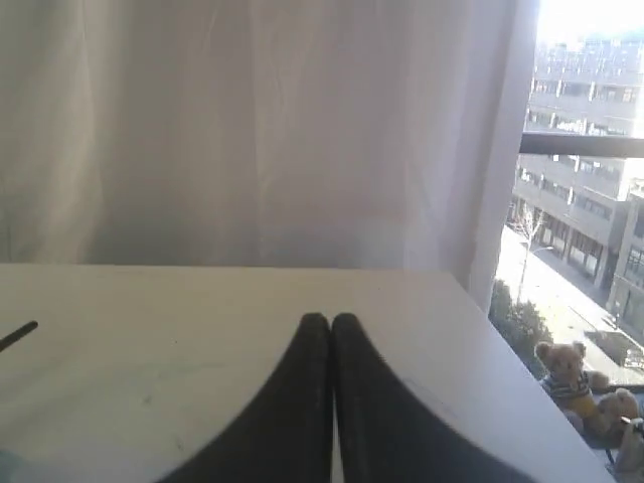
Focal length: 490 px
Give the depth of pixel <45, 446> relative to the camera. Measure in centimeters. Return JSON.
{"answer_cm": 38.8}

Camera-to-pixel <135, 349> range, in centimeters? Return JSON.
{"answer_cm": 52.4}

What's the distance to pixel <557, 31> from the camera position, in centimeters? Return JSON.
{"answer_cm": 101.2}

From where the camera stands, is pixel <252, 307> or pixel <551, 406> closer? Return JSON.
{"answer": "pixel <551, 406>"}

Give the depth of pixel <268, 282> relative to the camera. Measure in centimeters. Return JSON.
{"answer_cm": 70.2}

